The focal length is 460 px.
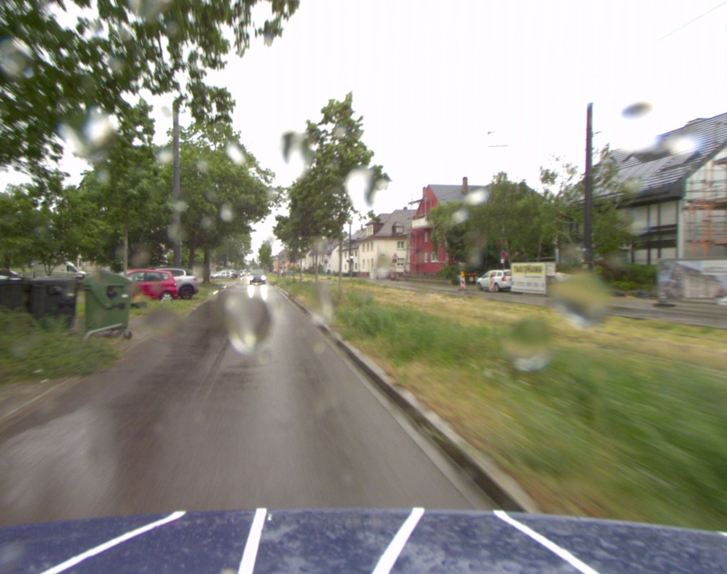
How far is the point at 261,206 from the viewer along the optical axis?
99.4 feet

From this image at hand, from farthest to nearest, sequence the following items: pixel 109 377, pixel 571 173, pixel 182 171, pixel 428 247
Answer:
pixel 428 247 → pixel 571 173 → pixel 182 171 → pixel 109 377

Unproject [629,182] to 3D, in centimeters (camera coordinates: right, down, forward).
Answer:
(1474, -609, 3090)

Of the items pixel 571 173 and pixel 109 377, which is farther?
pixel 571 173

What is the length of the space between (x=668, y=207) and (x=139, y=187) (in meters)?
31.5

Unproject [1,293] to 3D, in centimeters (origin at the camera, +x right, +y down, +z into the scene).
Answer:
(-676, 14, 744)

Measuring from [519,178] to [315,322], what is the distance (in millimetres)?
28194

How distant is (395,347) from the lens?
305 inches

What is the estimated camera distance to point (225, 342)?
1005 centimetres

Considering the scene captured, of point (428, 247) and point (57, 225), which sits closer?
point (57, 225)

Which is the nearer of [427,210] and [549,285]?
[549,285]

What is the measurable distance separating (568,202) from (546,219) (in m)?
5.84

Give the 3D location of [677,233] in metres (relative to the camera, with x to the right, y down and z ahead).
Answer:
(17.93, -3.25, 32.48)

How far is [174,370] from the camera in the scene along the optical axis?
7262 mm

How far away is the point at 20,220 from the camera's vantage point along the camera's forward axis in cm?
2169

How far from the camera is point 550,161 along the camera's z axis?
3869 centimetres

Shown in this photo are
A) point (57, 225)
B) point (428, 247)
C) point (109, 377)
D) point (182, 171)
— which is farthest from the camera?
point (428, 247)

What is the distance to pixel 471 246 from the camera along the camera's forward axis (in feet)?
167

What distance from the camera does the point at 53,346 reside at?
6789 mm

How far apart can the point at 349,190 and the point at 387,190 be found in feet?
4.35

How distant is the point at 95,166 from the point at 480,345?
970cm

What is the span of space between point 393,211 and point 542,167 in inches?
1731

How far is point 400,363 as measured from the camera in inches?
289
